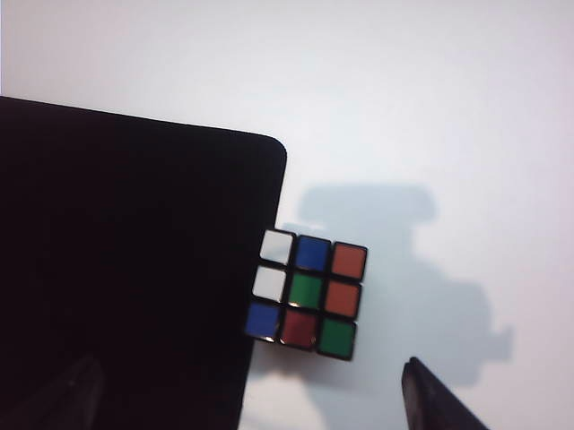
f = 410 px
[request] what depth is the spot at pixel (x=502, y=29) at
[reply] 0.294 metres
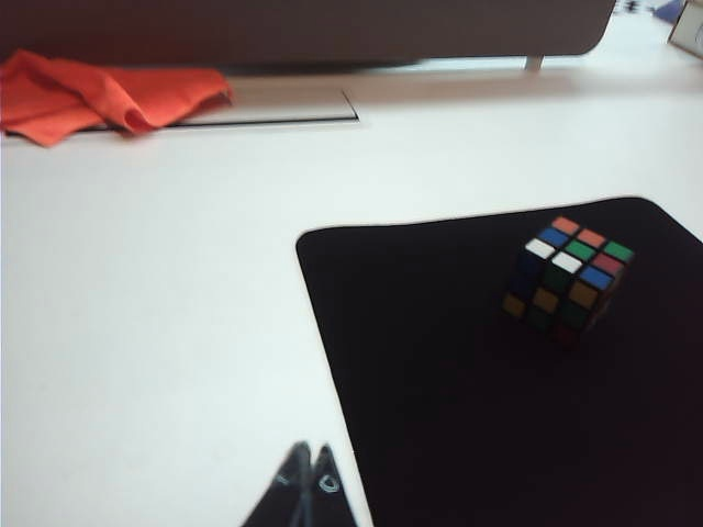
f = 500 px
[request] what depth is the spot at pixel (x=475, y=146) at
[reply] 0.571 metres
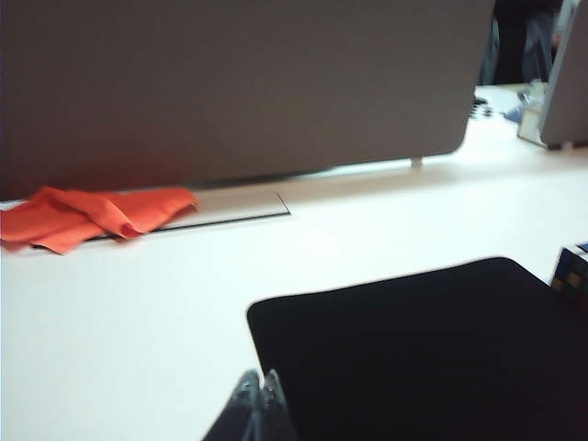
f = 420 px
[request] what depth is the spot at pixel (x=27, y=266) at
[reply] 0.543 metres
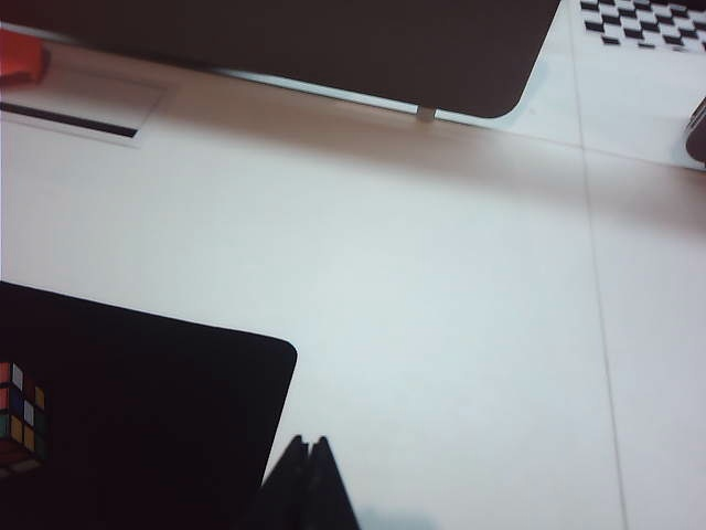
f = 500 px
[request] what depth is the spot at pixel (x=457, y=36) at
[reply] 0.530 metres
